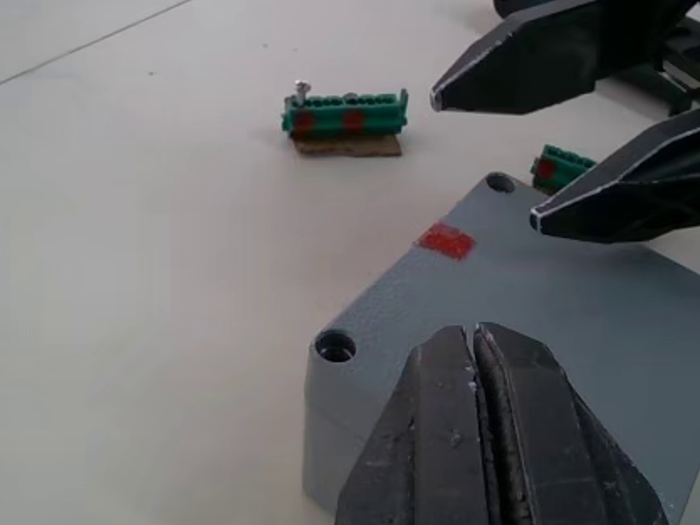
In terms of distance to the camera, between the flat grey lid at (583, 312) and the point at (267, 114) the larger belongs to the point at (267, 114).
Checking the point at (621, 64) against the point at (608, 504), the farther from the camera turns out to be the point at (621, 64).
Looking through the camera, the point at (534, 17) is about 0.170 m away.
